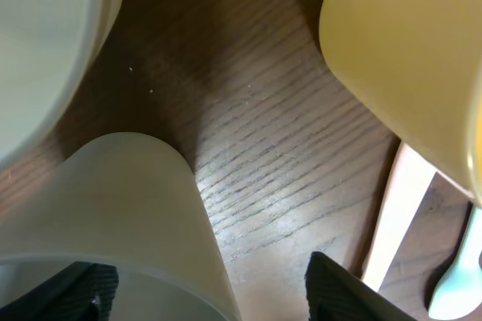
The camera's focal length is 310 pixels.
The estimated depth of the spoon at column 462, row 286 from the camera is 182 millimetres.
The horizontal and vertical correction to target the yellow cup at column 416, row 49 is 39 millimetres right and 67 millimetres up.
To line the gripper up with the spoon at column 462, row 286, it should move 152 millimetres right and 72 millimetres down.
